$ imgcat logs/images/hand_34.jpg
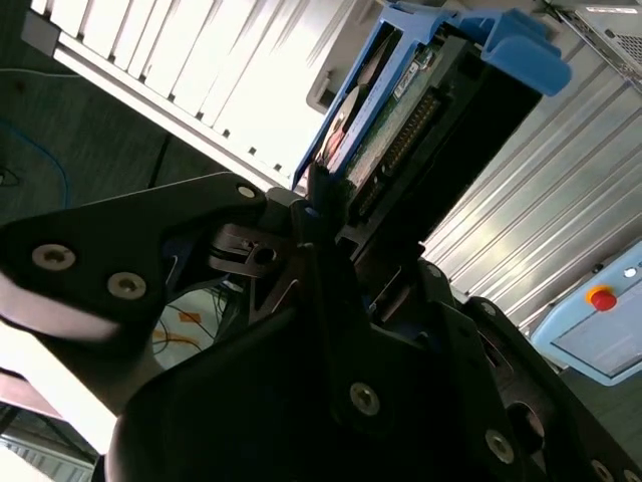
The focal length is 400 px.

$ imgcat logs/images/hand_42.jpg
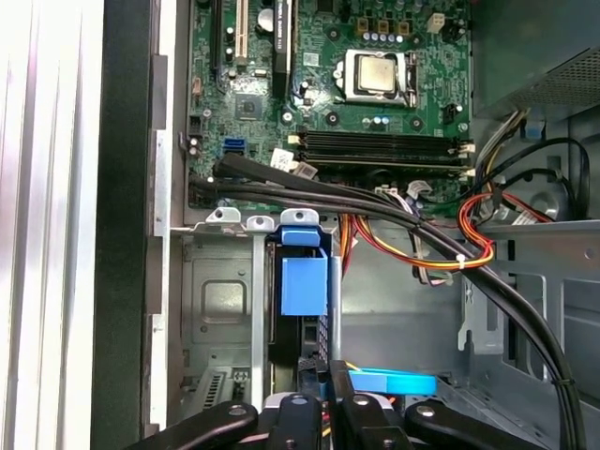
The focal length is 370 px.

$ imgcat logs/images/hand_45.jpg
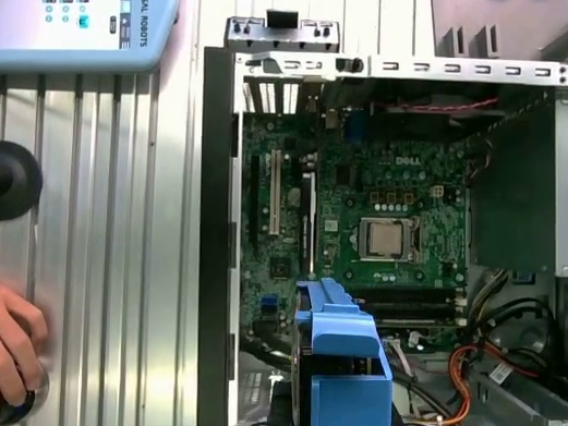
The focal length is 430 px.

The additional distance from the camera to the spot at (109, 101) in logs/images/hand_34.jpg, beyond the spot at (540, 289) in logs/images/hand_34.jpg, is 0.69 m.
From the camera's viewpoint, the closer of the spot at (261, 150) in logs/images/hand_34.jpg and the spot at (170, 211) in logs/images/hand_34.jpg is the spot at (170, 211) in logs/images/hand_34.jpg.
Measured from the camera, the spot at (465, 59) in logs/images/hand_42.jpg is 0.33 m away.
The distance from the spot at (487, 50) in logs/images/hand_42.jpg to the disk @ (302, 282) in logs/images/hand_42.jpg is 0.29 m.
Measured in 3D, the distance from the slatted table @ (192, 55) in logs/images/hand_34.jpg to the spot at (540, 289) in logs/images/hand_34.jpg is 0.60 m.
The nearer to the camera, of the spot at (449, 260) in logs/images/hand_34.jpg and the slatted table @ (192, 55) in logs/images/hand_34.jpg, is the slatted table @ (192, 55) in logs/images/hand_34.jpg.
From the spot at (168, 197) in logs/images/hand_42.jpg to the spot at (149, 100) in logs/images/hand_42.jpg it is 0.04 m.
